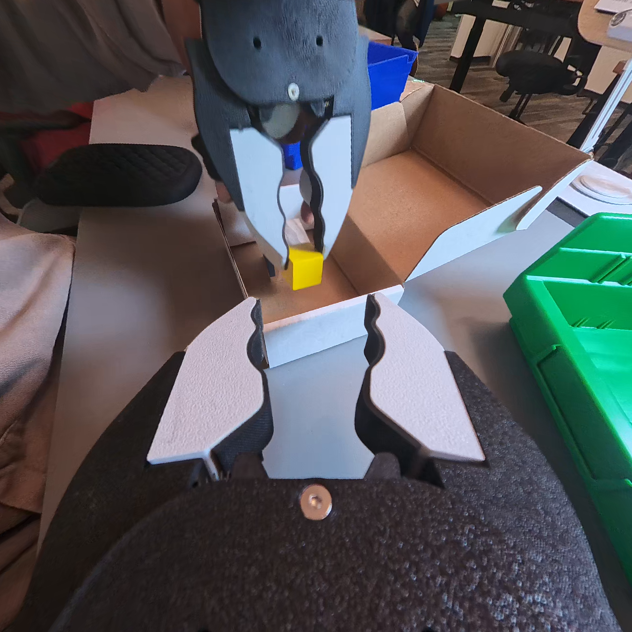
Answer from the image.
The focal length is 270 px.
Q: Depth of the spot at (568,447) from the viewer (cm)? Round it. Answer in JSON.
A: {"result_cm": 18}
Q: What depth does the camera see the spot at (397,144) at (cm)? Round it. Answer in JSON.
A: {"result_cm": 27}
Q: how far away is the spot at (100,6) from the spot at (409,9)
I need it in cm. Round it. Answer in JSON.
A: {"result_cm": 404}
